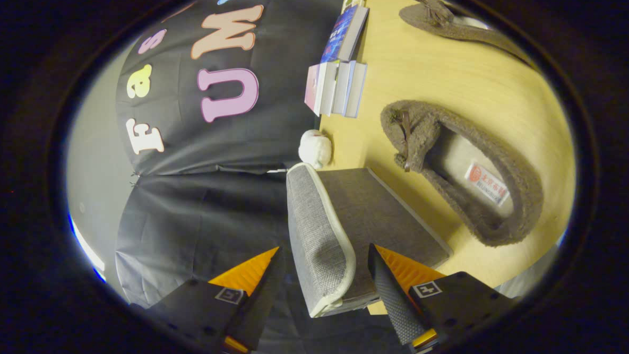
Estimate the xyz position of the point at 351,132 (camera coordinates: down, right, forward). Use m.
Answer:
(-0.138, 0.098, 0.446)

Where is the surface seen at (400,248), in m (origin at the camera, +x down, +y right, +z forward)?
(0.091, 0.095, 0.162)

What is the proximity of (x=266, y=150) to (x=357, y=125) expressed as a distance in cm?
65.2

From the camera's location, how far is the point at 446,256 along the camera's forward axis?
0.142 meters

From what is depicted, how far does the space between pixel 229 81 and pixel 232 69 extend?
7.6 cm

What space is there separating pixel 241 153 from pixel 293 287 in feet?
2.636

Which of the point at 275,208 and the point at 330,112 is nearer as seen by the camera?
the point at 330,112

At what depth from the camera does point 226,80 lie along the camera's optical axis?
62.4cm

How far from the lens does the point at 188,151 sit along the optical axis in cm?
82.0

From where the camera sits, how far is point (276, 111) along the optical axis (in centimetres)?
80.3

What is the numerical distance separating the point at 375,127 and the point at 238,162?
2.745 feet

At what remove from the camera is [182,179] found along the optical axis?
2.650 ft

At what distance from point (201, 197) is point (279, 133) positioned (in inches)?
21.87

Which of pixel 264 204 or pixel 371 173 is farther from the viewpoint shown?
pixel 264 204

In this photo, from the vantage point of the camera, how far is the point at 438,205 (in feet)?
0.609

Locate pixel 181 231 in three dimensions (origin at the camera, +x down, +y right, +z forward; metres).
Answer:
(0.253, -0.574, 0.544)

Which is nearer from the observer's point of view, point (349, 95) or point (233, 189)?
point (349, 95)

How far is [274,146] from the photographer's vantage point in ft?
3.071

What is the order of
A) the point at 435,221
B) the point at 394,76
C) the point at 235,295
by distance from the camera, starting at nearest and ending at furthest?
the point at 235,295 < the point at 435,221 < the point at 394,76

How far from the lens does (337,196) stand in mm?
249

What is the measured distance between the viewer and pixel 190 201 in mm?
683

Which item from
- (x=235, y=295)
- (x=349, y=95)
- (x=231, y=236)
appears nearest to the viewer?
(x=235, y=295)

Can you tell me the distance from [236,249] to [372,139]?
2.015 ft
